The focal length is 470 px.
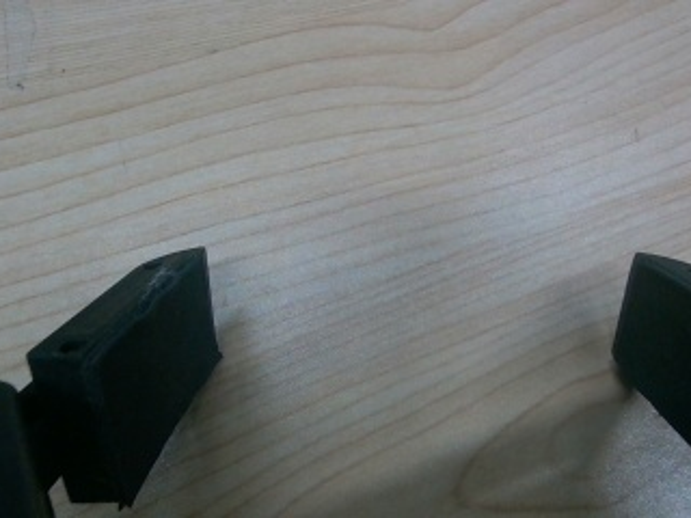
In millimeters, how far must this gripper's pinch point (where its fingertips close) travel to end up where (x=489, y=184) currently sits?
33

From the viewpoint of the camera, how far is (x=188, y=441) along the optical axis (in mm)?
93

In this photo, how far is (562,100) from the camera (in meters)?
0.127

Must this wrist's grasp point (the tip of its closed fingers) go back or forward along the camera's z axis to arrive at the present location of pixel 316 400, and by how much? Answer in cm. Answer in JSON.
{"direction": "back", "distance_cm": 1.7}

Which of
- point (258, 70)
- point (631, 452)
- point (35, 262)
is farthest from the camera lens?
point (258, 70)

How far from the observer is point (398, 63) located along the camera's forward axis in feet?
0.446

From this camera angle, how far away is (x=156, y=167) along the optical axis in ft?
0.405

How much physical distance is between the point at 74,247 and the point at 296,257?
0.053 meters

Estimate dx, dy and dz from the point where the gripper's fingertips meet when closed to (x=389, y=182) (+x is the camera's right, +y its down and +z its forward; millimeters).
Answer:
(-5, -27, 5)

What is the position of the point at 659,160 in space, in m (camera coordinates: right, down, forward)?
(0.082, -0.026, 0.117)

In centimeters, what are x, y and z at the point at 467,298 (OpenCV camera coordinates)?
(2.7, 0.9, 10.3)

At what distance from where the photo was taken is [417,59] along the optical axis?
136mm

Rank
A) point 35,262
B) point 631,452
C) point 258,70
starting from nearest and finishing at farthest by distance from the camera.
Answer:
point 631,452, point 35,262, point 258,70

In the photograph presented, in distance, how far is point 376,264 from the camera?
10.8 cm

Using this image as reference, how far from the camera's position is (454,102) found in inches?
5.05

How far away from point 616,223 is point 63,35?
16.7 cm

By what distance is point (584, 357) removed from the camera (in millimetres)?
96

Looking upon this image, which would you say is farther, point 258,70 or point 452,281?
point 258,70

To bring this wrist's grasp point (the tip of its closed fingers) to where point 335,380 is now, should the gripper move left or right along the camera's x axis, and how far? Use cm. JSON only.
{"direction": "left", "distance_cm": 1.8}

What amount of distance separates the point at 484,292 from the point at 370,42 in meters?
0.085

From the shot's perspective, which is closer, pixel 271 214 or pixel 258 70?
pixel 271 214

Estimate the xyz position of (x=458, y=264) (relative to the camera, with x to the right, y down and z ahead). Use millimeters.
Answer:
(26, 1, 107)

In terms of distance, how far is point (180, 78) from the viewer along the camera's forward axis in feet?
0.449

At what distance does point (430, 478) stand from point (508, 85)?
10.5 centimetres

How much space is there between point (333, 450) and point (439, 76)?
0.338ft

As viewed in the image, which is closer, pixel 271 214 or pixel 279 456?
pixel 279 456

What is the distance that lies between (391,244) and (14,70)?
0.404 feet
